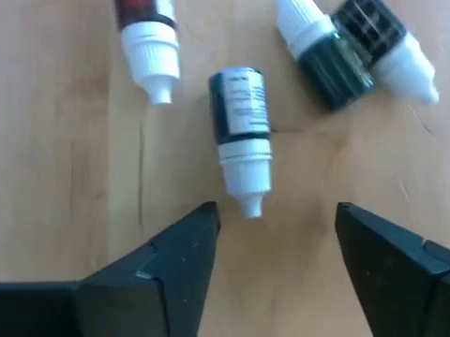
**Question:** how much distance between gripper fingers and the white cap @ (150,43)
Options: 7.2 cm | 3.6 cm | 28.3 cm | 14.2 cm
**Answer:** 7.2 cm

